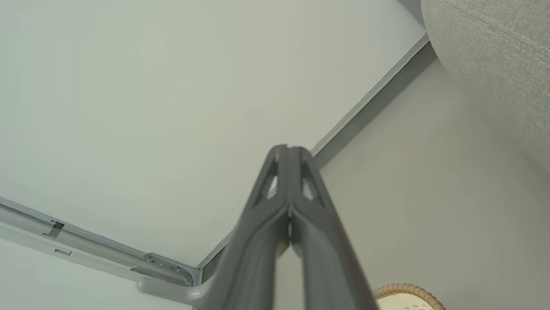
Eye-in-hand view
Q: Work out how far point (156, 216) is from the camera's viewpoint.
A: 93.5 cm
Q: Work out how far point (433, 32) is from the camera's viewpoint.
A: 37.4 cm
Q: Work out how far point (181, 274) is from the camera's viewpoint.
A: 105.5 cm
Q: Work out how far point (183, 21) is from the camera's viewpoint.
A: 64.7 cm
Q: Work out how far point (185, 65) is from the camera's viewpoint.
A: 70.0 cm
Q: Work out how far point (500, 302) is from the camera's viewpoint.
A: 46.2 cm
